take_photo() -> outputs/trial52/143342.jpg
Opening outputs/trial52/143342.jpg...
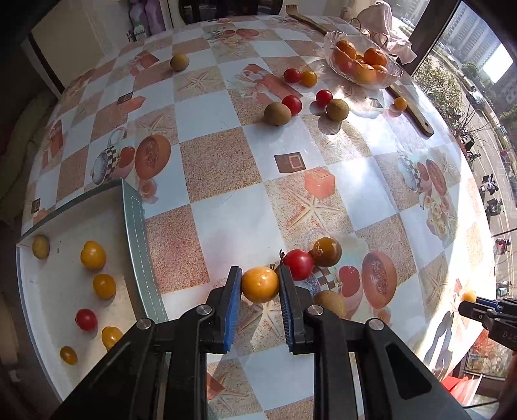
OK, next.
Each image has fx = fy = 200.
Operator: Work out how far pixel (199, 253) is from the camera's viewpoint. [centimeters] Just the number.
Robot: 15.0
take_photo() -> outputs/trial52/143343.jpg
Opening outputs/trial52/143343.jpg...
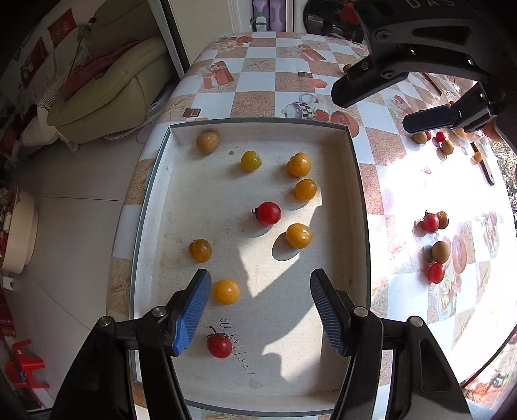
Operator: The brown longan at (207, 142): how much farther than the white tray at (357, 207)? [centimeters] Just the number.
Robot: 3.1
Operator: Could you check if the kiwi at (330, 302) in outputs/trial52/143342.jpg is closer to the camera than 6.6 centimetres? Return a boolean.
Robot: false
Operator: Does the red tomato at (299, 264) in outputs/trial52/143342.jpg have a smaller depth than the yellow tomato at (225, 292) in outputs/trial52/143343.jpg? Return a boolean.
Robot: true
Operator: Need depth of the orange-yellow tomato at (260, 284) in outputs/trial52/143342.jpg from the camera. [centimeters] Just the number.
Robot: 10.5
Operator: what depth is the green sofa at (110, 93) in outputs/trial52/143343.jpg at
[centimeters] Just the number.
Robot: 60.0
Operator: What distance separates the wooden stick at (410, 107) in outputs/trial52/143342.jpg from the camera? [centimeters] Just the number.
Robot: 20.7
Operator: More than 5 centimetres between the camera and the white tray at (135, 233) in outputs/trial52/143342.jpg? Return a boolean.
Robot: true
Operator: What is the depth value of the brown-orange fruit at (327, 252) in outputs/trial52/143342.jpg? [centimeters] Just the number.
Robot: 13.7
